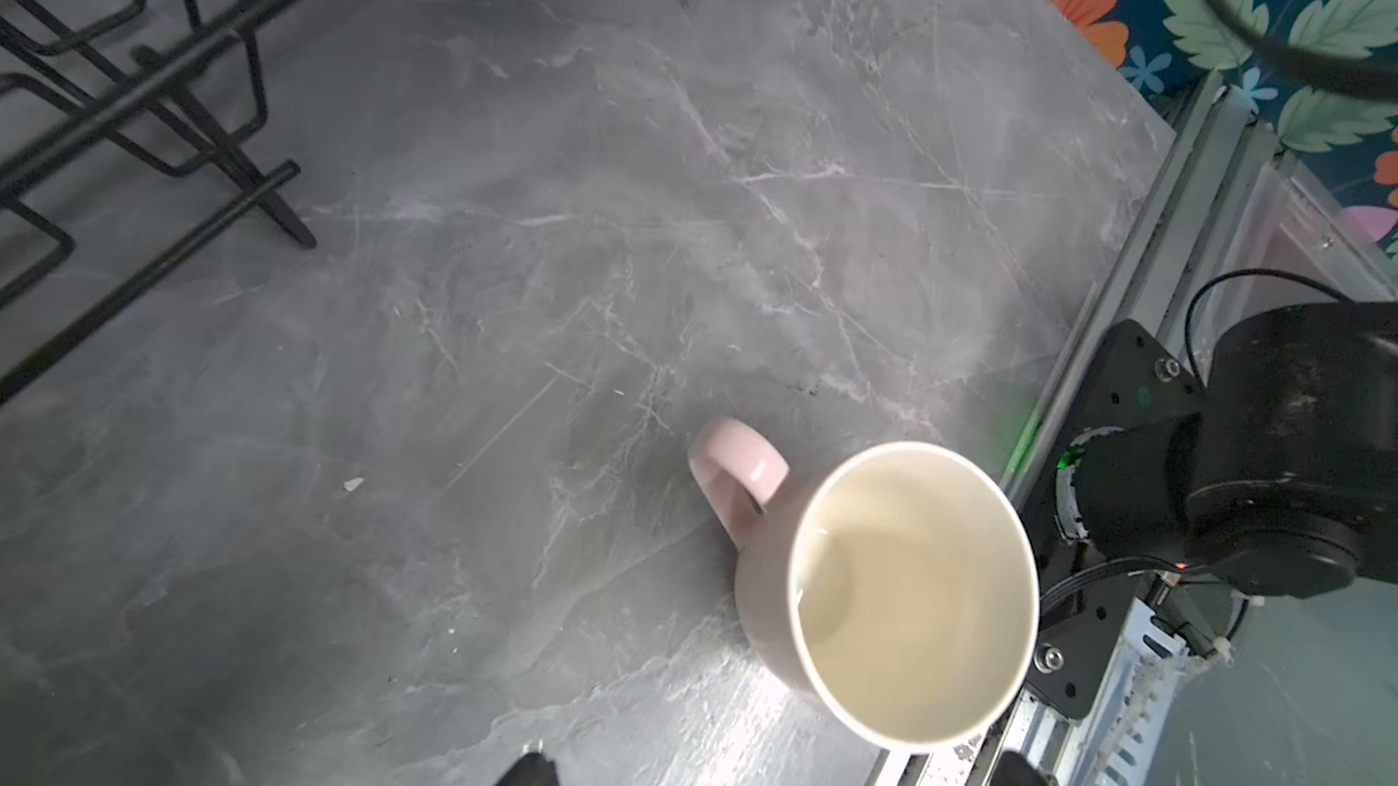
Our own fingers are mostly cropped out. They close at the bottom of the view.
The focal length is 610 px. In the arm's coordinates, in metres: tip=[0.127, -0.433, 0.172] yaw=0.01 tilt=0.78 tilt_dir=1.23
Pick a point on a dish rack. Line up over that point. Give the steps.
Dish rack: at (66, 42)
Where the gripper would land: (653, 677)
Gap right in the image ≈ -0.210 m
Gap up in the image ≈ 0.200 m
Image right, in the arm's axes = (cos(yaw), sin(yaw)) = (cos(0.01), sin(0.01)) = (1.000, 0.010)
Image up, in the arm's axes = (-sin(yaw), cos(yaw)) = (-0.010, 1.000)
Move = gap right × image right + gap up × image up = -0.210 × (1.000, 0.010) + 0.200 × (-0.010, 1.000) = (-0.212, 0.198) m
Target = tip + move = (0.127, -0.433) + (-0.212, 0.198) = (-0.085, -0.235) m
Length of the move = √((-0.212)² + 0.198²) = 0.290 m
Lined up before moving (within 0.02 m)? 0.290 ≥ 0.02, so no
